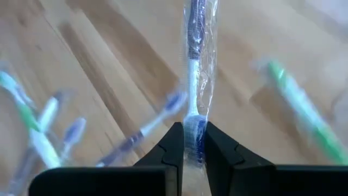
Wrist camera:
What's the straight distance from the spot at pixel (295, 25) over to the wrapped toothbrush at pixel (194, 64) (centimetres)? Estimated: 16.5cm.
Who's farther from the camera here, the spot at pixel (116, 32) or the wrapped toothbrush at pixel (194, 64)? Probably the spot at pixel (116, 32).
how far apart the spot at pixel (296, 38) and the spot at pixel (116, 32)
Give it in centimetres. Estimated: 21.9cm.
